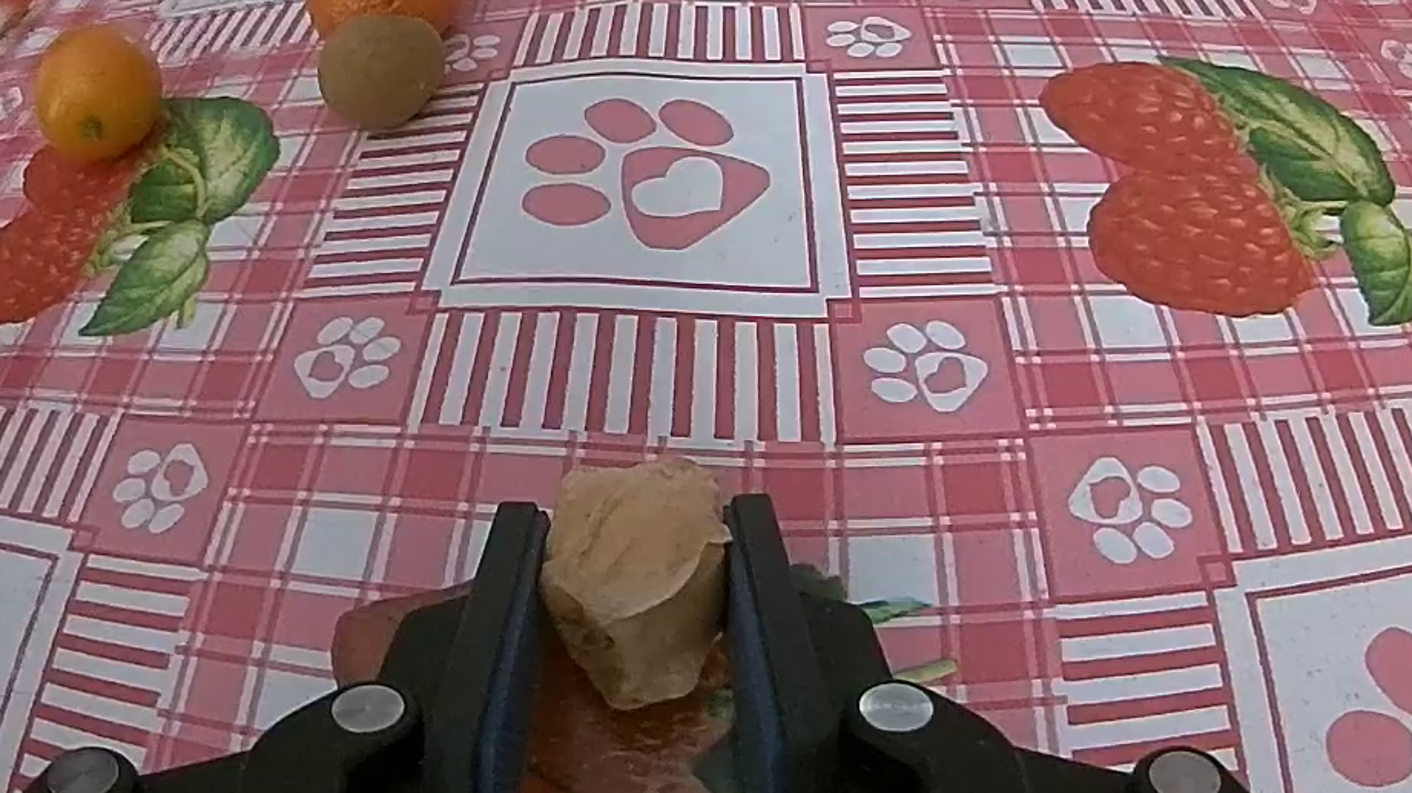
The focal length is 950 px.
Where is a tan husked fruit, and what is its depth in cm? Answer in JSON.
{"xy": [382, 63], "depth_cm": 19.0}
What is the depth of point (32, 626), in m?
0.13
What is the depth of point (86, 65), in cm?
19.3
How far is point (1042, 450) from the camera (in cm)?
13.4
